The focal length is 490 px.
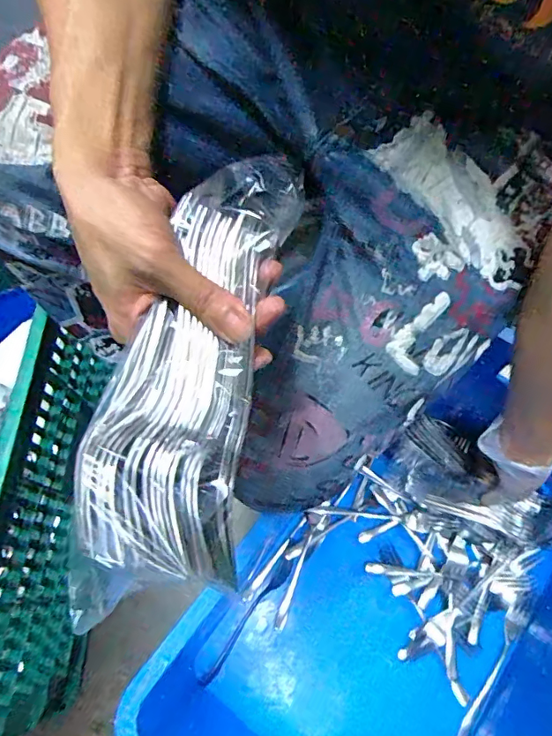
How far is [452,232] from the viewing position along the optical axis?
0.353 m

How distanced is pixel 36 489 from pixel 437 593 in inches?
19.66

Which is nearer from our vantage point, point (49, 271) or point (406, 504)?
point (49, 271)

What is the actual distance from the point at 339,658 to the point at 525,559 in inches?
10.72

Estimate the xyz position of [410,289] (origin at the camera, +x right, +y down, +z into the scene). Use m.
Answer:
(0.097, -0.057, 0.354)

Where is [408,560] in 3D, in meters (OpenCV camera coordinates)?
(0.177, 0.257, 0.654)

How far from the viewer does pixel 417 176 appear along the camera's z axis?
356 mm

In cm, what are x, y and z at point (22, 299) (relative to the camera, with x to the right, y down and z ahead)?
(-39.8, -10.7, 76.9)

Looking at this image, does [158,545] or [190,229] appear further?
[190,229]

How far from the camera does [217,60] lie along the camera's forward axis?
13.94 inches

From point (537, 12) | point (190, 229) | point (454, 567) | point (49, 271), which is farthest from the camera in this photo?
point (454, 567)

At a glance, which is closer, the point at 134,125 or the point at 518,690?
the point at 134,125

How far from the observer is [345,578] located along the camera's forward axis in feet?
2.144

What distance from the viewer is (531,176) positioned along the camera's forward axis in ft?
1.126

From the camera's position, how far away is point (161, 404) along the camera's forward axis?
26.8 cm

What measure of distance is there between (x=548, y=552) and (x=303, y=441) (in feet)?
1.535

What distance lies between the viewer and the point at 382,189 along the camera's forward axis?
1.182ft

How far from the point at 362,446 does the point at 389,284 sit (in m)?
0.123

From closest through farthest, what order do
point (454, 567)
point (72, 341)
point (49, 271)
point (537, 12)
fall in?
point (537, 12)
point (49, 271)
point (72, 341)
point (454, 567)

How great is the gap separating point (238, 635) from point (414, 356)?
0.462 meters

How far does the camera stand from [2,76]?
310mm

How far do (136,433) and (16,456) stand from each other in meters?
0.234

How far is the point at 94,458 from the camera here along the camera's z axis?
0.249m
